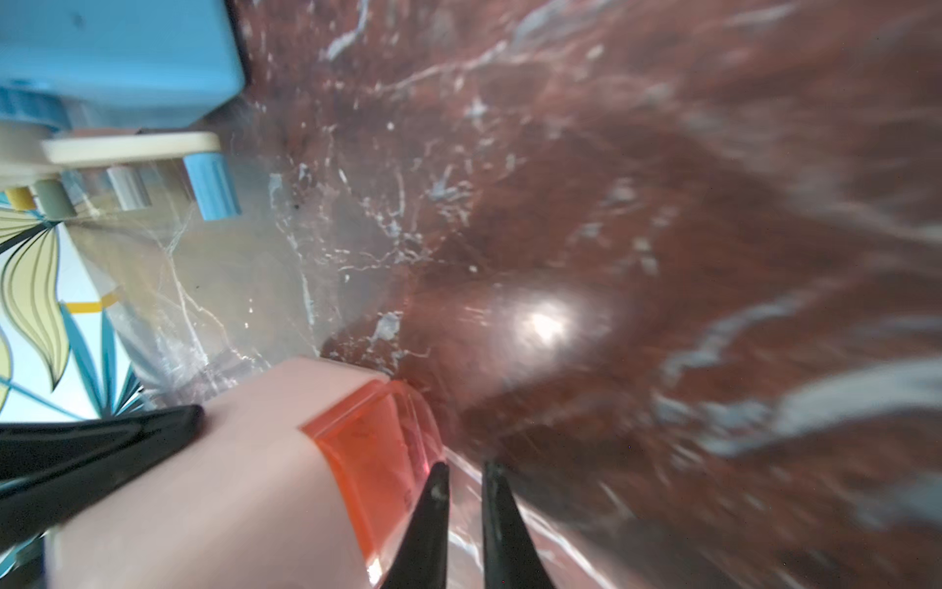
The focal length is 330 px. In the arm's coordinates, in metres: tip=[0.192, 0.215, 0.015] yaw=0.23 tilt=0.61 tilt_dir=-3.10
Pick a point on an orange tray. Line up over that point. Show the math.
Orange tray: pixel (378, 458)
Spot straight below the gripper: (480, 459)
Gap right in the picture: about -0.023 m
Gap up in the picture: about 0.004 m
Picture right, in the arm's axes = (cos(yaw), sin(yaw)) = (cos(0.23), sin(0.23)) = (0.974, 0.228)
Picture up, in the arm's axes = (-sin(yaw), cos(yaw)) = (-0.228, 0.974)
Move = gap right * picture right + gap up * picture up = -0.023 * (0.974, 0.228) + 0.004 * (-0.228, 0.974) = (-0.023, -0.001) m
Goal = tip + move = (0.192, 0.215) + (-0.023, -0.001) = (0.169, 0.214) m
Length of the move = sqrt((-0.023)^2 + (-0.001)^2) = 0.023 m
Lined up before the move (within 0.02 m)? 0.023 >= 0.02, so no
